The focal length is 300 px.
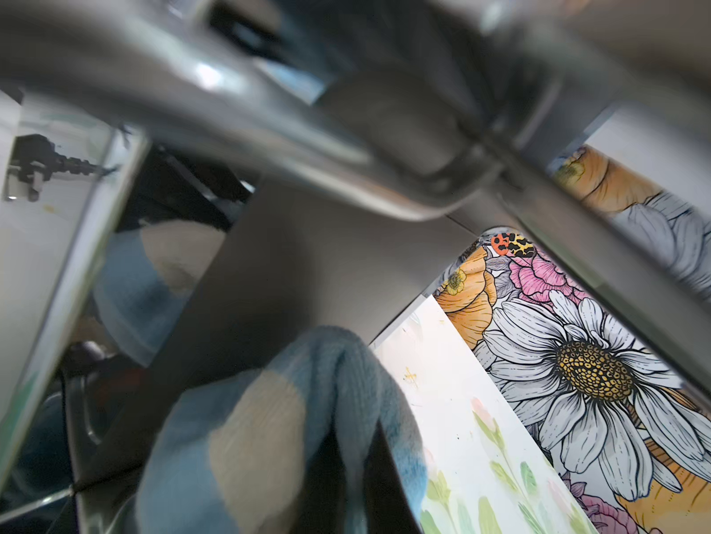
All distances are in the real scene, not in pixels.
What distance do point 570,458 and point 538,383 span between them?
0.366ft

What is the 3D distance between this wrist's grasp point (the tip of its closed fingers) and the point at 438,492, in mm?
222

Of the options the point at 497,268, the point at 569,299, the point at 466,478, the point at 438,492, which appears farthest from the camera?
the point at 497,268

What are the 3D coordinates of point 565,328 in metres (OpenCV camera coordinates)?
(0.378, 0.103, 0.539)

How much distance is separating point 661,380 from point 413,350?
382 mm

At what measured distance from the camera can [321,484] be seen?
6.8 cm

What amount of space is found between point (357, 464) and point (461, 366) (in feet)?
1.48

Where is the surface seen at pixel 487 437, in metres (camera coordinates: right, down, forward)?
(0.167, 0.201, 0.383)

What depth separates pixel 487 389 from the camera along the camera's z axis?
1.595ft

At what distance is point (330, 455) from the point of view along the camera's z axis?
0.08 m

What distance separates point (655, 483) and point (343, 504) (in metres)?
0.62

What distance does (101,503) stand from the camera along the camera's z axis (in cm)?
9.9

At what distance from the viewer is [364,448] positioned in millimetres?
75

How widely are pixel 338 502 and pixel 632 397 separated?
1.987 ft

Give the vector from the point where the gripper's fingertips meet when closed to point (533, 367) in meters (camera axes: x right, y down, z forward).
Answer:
(0.331, 0.127, 0.463)

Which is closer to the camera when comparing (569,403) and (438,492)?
(438,492)

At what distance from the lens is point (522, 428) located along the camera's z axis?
0.47 m

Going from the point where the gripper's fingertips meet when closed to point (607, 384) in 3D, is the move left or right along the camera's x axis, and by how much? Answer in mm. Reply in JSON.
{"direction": "right", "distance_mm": 408}

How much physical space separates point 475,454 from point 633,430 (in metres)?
0.31

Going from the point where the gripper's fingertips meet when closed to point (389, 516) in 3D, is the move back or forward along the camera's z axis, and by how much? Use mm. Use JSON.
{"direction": "back", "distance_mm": 37}

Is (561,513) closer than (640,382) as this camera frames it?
Yes

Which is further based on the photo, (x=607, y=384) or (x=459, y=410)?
(x=607, y=384)

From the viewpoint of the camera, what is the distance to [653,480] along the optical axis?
0.43 meters

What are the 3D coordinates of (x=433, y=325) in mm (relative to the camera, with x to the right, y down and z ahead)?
(135, 94, 524)

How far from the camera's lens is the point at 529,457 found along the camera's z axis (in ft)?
1.39

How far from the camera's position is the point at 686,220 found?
0.46 m

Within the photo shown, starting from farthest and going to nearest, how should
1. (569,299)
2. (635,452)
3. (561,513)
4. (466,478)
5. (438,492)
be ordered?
(569,299), (635,452), (561,513), (466,478), (438,492)
